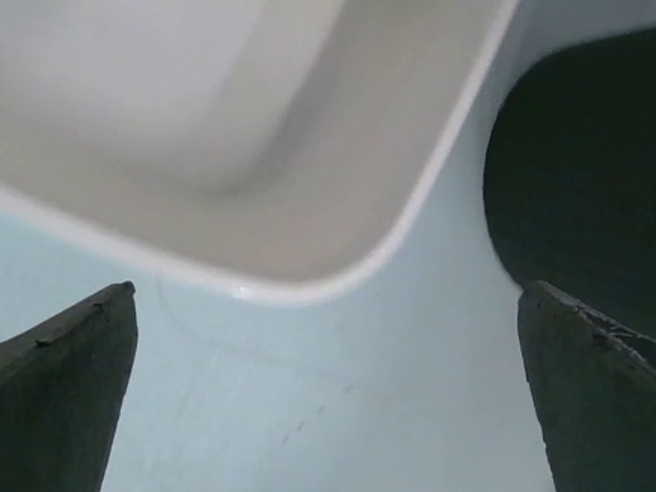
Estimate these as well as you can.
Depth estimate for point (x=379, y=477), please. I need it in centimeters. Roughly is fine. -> 41
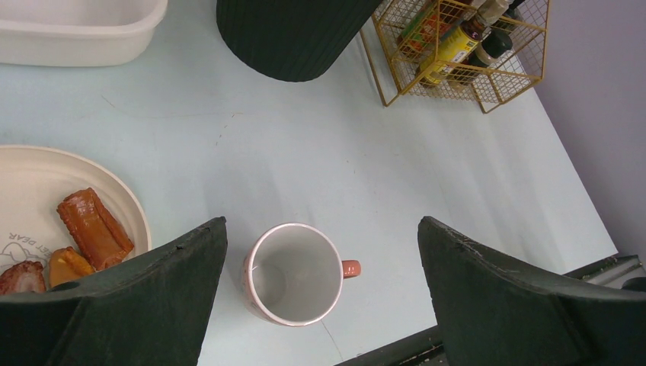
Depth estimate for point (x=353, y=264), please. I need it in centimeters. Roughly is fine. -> 31
